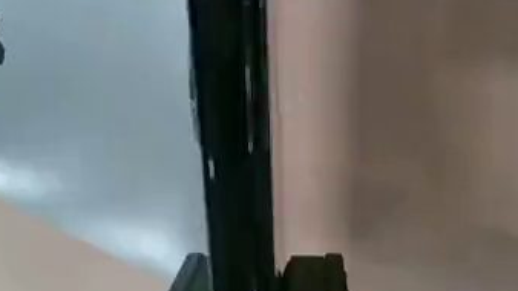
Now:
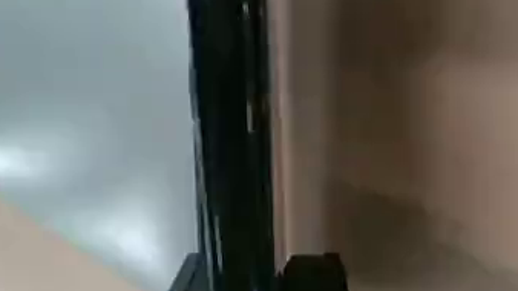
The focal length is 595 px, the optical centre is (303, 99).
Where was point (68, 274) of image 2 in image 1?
[83, 285]
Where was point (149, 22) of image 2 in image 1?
[166, 38]
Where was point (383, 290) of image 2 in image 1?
[380, 268]
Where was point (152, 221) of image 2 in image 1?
[167, 222]
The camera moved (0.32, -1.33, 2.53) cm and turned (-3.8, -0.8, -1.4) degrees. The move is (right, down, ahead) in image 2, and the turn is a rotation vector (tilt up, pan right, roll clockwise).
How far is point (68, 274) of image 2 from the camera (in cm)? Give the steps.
In image 1: (83, 285)
Lens distortion: small
Corrected for the turn = (83, 285) rotated by (3.8, 0.8, 1.4) degrees = (92, 237)
Shift in y = 237 − 274 = -37 px
Pixels from centre = 237 − 99 = 138 px
Depth = (focal length × move down − pixels from centre × move ahead) ÷ shift = (595 × (-1.33) − 138 × 2.53) ÷ (-37) = (-791.35 − 349.14) ÷ (-37) = -1140.49 ÷ (-37) = 30.8 cm
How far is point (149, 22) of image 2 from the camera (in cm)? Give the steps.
In image 1: (166, 38)
Lens distortion: small
Corrected for the turn = (166, 38) rotated by (3.8, 0.8, 1.4) degrees = (176, -5)
Shift in x = 176 − 149 = 27 px
Pixels from centre = 176 − 303 = -127 px
Depth = (focal length × move right − pixels from centre × move ahead) ÷ shift = (595 × 0.32 − (-127) × 2.53) ÷ 27 = (190.4 − (-321.31)) ÷ 27 = 511.71 ÷ 27 = 19.0 cm
